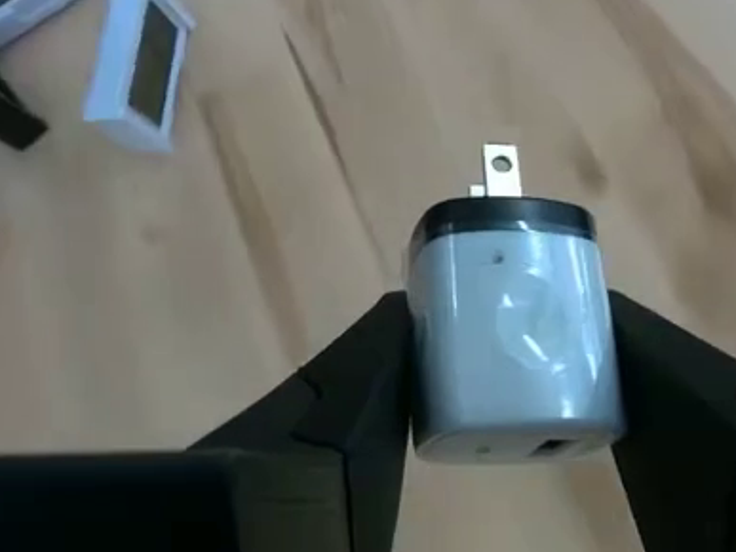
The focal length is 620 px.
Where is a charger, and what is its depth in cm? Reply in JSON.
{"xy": [518, 393], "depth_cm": 8.1}
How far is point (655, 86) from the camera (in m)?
0.233
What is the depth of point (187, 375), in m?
0.222
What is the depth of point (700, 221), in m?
0.216
